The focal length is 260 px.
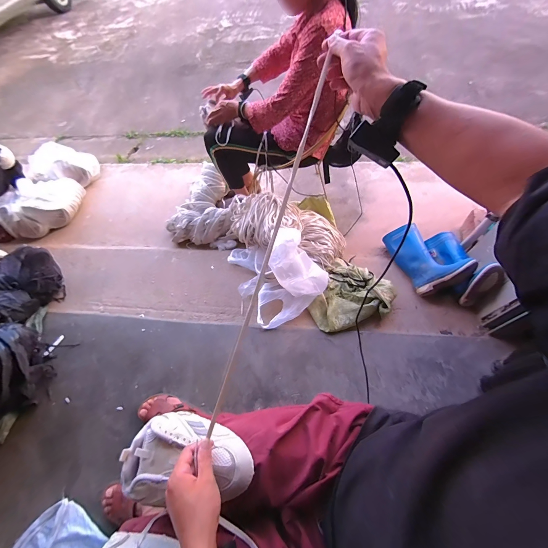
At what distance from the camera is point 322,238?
44.00 inches

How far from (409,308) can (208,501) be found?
0.934 metres

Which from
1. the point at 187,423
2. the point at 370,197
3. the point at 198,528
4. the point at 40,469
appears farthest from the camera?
the point at 370,197

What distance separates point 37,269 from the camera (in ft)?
3.523

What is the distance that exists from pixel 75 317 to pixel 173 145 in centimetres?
140.2

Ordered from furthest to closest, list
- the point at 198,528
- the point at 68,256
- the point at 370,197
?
the point at 370,197, the point at 68,256, the point at 198,528

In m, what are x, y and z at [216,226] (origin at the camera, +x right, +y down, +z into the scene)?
(-0.283, -0.234, 1.265)

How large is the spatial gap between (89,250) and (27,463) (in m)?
0.849

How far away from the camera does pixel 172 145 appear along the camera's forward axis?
1906 millimetres

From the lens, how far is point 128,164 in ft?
5.565

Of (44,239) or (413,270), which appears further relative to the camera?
(44,239)

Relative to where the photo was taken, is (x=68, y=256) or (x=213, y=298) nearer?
(x=213, y=298)

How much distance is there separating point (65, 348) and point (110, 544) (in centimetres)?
83.8

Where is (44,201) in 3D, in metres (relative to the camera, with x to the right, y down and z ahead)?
(-1.156, -0.364, 1.302)

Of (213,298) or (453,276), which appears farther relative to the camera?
(213,298)

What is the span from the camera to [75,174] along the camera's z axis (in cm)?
149.2

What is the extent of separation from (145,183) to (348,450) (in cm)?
174.9

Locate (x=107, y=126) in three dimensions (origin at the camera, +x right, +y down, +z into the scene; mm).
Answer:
(-1310, -1160, 2032)

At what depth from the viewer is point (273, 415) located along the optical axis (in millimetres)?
501

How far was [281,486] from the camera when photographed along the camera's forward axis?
42.8cm

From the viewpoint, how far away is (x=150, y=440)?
42.9 centimetres

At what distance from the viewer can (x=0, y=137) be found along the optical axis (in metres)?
1.919

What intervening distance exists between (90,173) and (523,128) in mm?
1956
